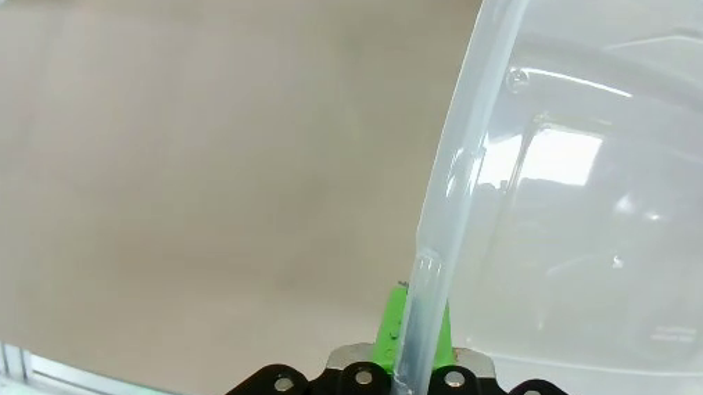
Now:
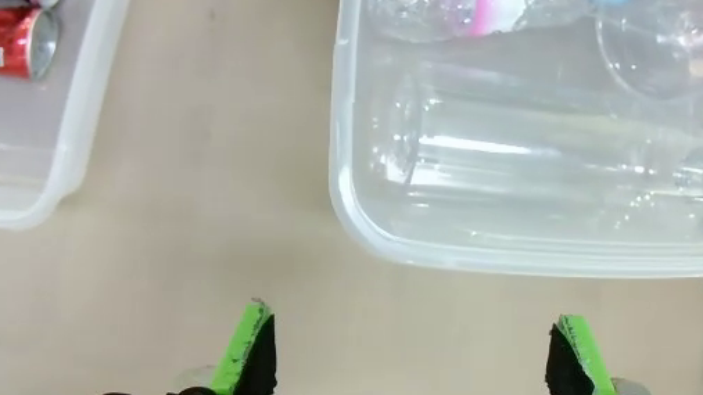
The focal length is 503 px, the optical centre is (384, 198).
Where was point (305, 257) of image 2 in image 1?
[329, 71]
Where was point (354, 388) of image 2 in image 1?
[370, 243]
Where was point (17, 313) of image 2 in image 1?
out of view
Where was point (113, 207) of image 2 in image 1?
[107, 2]
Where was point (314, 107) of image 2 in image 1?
out of view
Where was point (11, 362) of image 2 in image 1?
out of view
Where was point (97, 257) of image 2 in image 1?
[85, 61]
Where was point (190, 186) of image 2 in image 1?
out of view
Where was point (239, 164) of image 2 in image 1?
out of view
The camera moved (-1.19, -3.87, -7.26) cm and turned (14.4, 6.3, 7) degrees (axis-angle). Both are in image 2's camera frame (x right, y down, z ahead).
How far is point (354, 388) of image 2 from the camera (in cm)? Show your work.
Match in image 1: (370, 243)
Lens distortion: too large to triangulate
Estimated depth ≈ 38.3 cm
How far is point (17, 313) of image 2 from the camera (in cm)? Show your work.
Match in image 1: out of view, so can't triangulate
Estimated depth ≈ 32.0 cm
